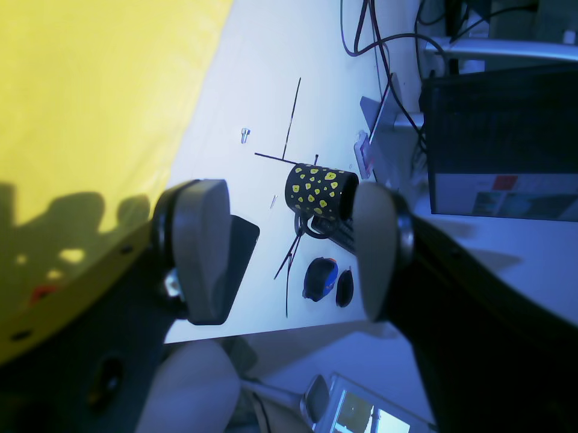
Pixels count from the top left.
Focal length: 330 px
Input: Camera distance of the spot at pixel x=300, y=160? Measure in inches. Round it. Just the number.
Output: 21
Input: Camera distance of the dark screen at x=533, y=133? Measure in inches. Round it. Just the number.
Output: 29
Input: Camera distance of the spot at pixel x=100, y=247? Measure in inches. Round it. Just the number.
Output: 11
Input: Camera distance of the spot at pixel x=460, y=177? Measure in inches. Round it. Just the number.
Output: 37
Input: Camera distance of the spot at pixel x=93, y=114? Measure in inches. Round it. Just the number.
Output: 10
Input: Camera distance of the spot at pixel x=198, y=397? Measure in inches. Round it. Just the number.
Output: 33
